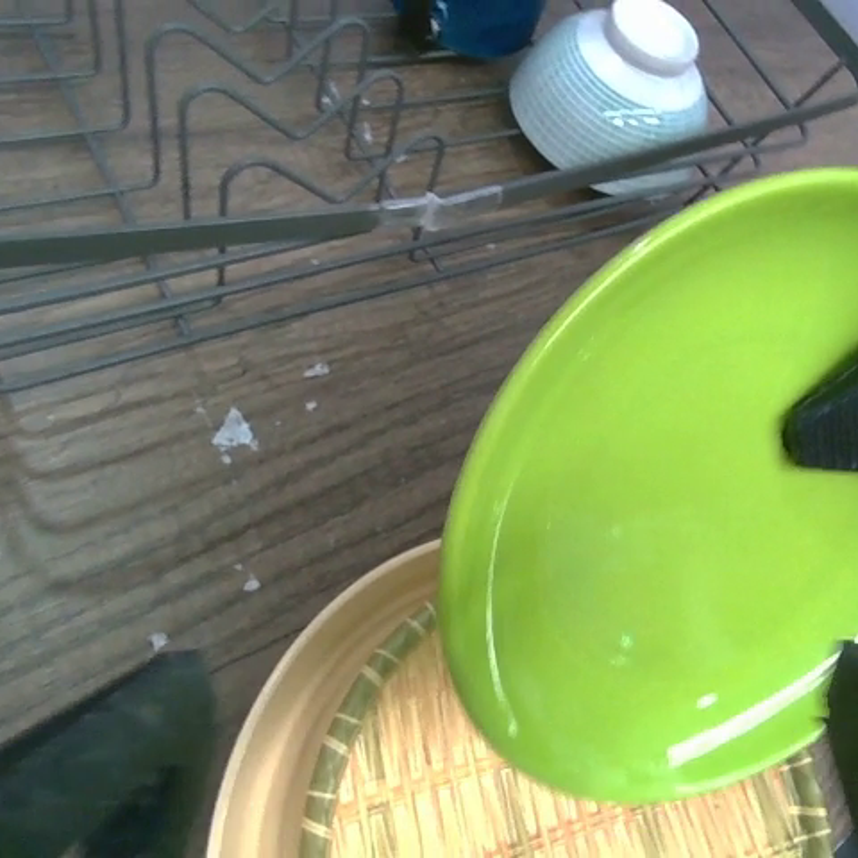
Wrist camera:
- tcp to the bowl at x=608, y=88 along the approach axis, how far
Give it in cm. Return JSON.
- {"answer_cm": 30.4}
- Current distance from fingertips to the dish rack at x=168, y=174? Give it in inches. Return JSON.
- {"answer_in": 11.6}
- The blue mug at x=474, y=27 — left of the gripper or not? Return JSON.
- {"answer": true}
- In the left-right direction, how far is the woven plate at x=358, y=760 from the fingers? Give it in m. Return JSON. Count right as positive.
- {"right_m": -0.048}
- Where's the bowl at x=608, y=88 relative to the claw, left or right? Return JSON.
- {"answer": "right"}
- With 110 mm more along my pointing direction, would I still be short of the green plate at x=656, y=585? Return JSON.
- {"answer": false}
